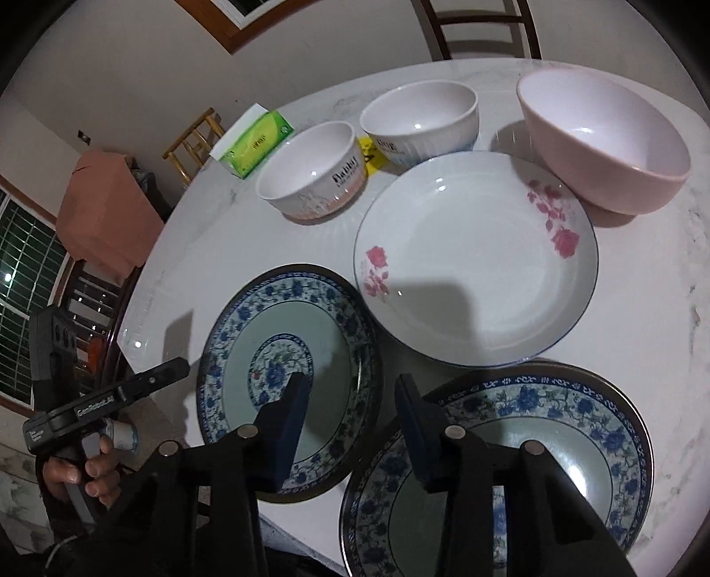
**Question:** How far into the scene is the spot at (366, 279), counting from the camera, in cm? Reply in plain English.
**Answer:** 18.8 cm, roughly.

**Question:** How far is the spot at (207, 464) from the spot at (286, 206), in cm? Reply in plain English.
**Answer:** Straight line: 21.7 cm.

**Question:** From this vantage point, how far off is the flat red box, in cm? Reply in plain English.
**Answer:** The camera can't see the flat red box from here.

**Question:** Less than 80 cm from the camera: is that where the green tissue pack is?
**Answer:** Yes

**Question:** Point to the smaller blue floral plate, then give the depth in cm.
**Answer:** (311, 320), 21.9 cm

